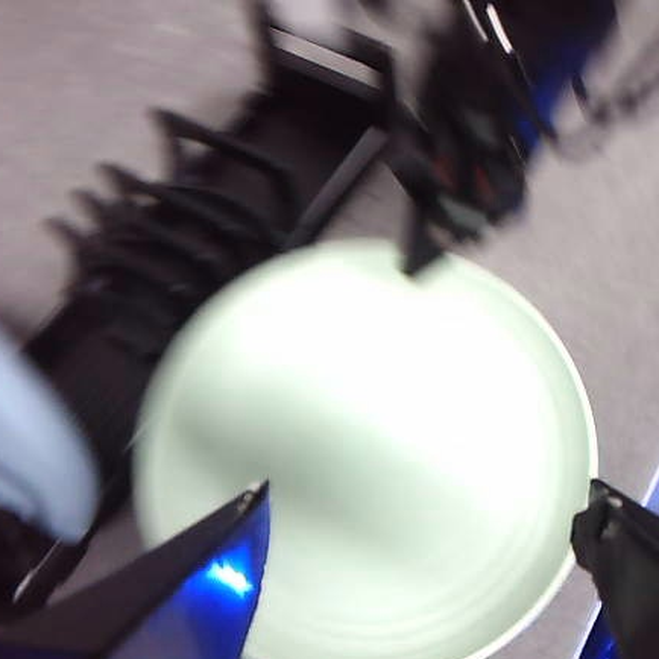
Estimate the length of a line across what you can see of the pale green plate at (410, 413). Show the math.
Real size ≈ 20.4 cm
Edges: (227, 288), (515, 633)
Apparent size = √((515 - 227)² + (633 - 288)²) = 449 px
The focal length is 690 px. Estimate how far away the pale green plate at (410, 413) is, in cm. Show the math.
Depth = focal length · real size / apparent size = 690 · 20.4 / 449 = 31.3 cm
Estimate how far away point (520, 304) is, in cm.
32.7
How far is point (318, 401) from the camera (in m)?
0.332
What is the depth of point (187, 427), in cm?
31.4
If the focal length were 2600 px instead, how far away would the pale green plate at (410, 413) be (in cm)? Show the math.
Depth = focal length · real size / apparent size = 2600 · 20.4 / 449 = 118.1 cm
